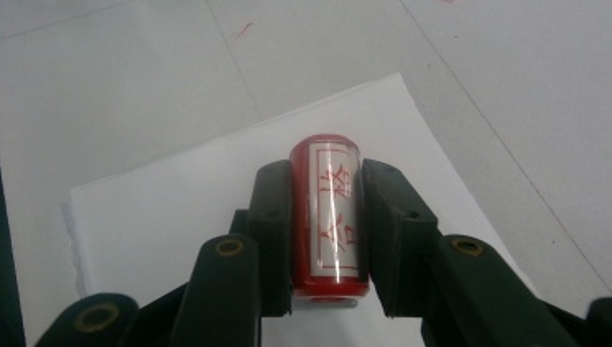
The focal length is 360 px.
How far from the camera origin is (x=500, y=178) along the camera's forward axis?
15.0cm

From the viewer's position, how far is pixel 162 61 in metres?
0.164

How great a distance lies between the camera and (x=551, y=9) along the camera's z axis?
18.7cm

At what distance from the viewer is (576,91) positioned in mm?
168

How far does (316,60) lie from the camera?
6.63 inches

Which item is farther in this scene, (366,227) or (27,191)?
(27,191)

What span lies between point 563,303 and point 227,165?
0.136 metres

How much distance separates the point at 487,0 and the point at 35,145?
0.226m

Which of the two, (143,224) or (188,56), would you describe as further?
(188,56)

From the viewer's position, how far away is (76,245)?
0.130 metres

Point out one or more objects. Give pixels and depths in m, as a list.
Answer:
- red stamp (326, 212): 0.093 m
- white bench (522, 73): 0.171 m

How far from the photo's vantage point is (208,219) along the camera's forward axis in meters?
0.136

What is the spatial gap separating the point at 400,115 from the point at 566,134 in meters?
0.074

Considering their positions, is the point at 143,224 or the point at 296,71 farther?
the point at 296,71

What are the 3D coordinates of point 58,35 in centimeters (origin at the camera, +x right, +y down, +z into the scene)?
(-11.9, -6.7, 16.6)

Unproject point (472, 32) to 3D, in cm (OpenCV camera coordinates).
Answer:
(8.3, -7.0, 17.9)

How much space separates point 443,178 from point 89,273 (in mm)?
140

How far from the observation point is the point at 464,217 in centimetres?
14.1
